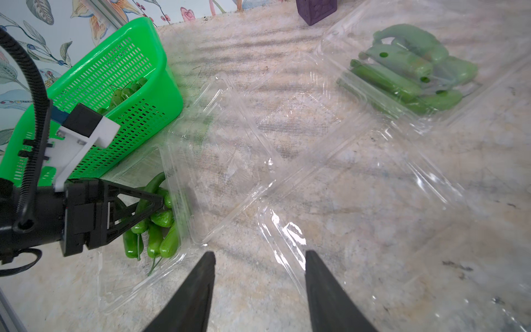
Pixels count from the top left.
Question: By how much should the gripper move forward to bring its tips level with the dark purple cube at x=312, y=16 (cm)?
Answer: 36.1 cm.

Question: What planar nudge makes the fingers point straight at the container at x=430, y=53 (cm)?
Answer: 19.9 cm right, 9.4 cm up.

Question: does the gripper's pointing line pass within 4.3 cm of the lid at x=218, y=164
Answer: No.

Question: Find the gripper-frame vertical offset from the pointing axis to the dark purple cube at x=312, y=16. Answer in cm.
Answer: 15.5 cm up.

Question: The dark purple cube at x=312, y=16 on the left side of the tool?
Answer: No.

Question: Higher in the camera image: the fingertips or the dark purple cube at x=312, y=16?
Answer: The dark purple cube at x=312, y=16.

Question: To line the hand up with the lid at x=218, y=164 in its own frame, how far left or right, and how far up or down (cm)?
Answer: 6.9 cm left, 5.5 cm down.

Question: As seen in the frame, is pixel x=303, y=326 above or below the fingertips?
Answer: Below.

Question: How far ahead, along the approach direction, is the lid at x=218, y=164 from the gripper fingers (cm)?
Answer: 20.6 cm.

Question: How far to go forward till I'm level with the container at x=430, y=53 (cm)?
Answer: 18.4 cm.

